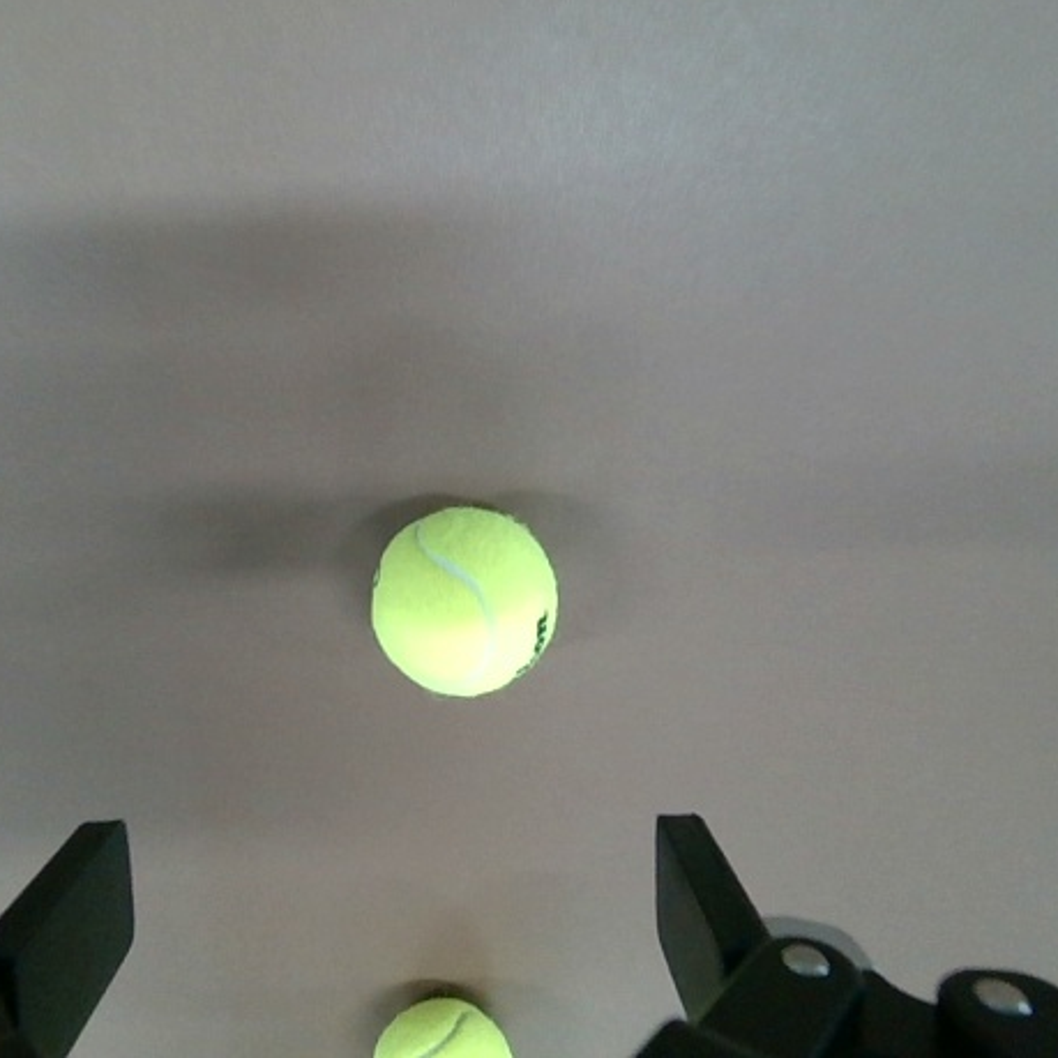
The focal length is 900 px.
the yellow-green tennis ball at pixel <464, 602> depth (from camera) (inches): 11.8
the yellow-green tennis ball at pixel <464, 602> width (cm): 6.3
